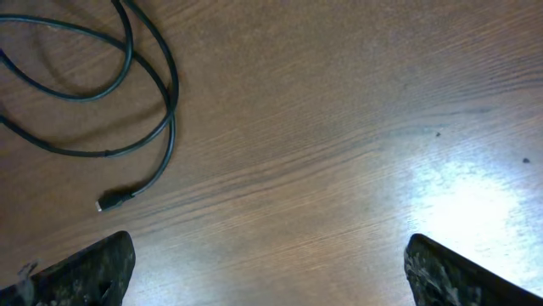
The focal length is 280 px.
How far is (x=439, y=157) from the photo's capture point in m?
0.257

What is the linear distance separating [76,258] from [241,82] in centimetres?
20.2

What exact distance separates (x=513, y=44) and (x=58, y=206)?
46.7 centimetres

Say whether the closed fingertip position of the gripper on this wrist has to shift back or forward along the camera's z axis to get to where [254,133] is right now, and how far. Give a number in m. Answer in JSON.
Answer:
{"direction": "forward", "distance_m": 0.168}

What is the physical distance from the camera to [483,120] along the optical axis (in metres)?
0.244

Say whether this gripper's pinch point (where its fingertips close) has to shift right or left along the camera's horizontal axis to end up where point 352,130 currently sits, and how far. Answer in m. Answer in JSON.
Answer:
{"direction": "right", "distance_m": 0.077}

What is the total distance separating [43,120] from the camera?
275 millimetres

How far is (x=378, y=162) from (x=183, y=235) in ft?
0.714

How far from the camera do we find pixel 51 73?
0.261 metres

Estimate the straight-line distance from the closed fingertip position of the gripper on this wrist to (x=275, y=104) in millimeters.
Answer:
177

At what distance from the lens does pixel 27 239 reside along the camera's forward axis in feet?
1.046

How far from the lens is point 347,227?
0.932 feet

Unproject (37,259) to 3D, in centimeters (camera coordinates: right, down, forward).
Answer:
(-27.7, 12.9, 32.7)

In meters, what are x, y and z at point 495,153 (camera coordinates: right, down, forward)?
(0.209, 0.002, 0.252)

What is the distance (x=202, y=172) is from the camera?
27.8 cm

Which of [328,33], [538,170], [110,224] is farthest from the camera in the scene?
[110,224]

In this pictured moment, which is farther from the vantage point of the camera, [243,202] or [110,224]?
[110,224]

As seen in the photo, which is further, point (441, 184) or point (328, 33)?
point (441, 184)

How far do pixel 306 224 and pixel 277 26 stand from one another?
0.193 metres

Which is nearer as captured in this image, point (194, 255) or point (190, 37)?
point (190, 37)

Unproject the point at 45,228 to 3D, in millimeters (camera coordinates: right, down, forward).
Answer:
(-257, 88, 313)

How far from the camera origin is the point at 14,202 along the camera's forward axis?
306 millimetres

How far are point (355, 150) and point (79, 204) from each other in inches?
11.78

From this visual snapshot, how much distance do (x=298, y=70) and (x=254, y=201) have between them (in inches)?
5.31

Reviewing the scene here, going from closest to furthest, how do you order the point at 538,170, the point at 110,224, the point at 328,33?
the point at 328,33
the point at 538,170
the point at 110,224

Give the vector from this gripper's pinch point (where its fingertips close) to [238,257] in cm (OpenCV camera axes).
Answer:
(-3.3, 8.3, 21.0)

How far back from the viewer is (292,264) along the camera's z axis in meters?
0.302
